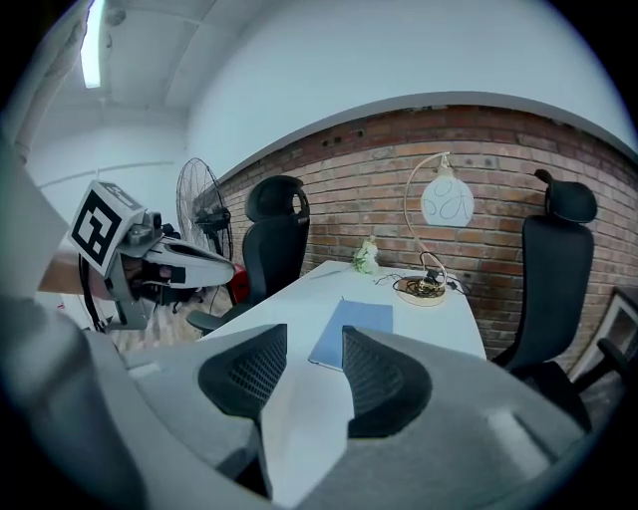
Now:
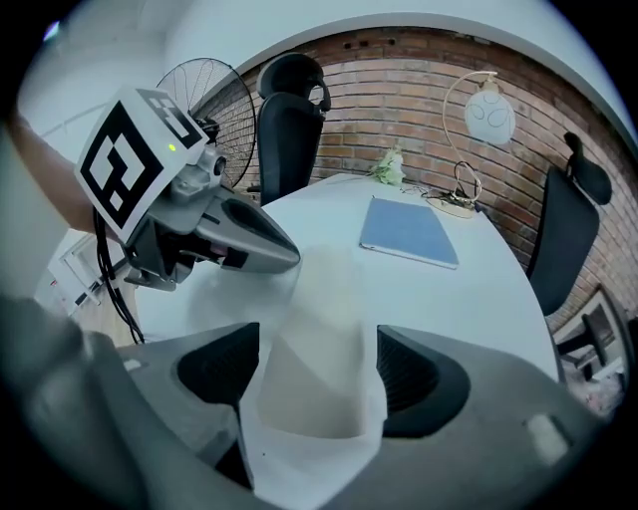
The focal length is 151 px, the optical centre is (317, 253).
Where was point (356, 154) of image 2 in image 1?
[340, 243]
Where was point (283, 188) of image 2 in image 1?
[269, 290]
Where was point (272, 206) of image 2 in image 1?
[254, 310]
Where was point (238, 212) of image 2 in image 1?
moved
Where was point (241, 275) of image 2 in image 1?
hidden
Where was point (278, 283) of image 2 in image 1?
hidden
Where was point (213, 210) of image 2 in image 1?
moved
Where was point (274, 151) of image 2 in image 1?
[258, 267]
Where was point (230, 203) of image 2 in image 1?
moved
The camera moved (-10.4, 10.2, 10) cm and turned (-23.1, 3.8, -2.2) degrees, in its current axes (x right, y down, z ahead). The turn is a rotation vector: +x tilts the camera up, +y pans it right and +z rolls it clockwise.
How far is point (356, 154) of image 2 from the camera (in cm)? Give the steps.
In image 1: (340, 243)
Lens distortion: too large to triangulate
Depth by eye ≈ 63.4 cm
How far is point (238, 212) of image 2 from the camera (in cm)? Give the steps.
In image 1: it moved, so can't triangulate
Depth by eye ≈ 14.1 cm
